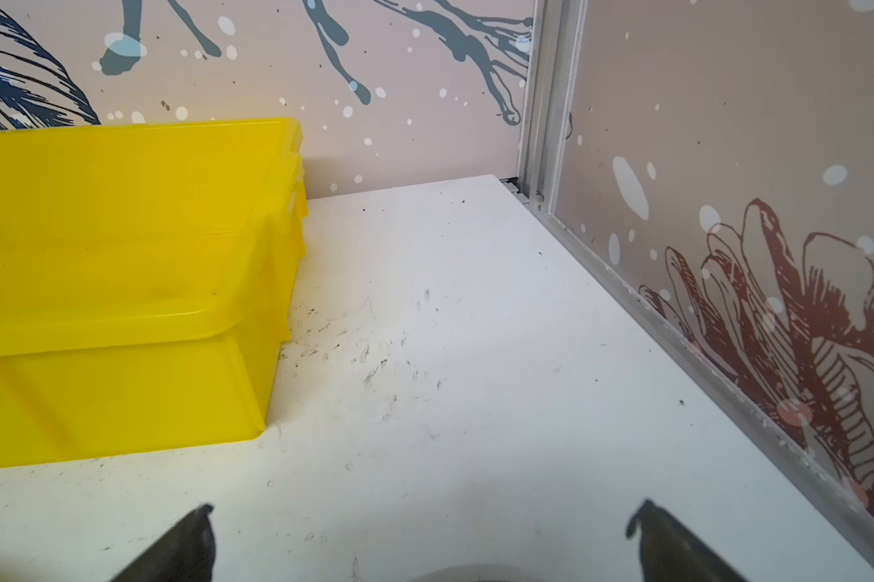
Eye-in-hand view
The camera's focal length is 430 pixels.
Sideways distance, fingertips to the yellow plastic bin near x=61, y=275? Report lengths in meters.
0.302 meters left to line up with the yellow plastic bin near x=61, y=275.
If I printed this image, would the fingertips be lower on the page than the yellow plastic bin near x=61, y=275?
Yes.
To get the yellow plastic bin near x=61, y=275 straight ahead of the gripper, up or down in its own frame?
In gripper coordinates, the vertical direction toward the yellow plastic bin near x=61, y=275 is down.
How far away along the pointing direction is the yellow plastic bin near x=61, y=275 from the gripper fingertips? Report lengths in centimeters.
25.1 centimeters forward.
